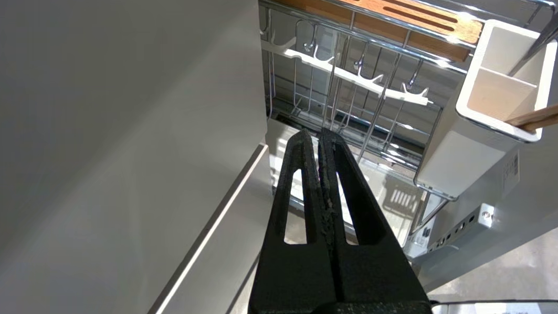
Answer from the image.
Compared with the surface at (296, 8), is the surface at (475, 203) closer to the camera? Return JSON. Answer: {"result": false}
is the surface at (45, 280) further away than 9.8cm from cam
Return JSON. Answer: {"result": true}
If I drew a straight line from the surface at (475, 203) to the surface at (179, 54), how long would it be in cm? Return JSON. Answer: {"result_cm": 52.7}
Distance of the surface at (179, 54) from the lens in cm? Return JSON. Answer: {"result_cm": 24.8}
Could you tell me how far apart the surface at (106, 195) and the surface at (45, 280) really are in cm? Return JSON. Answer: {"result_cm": 6.3}
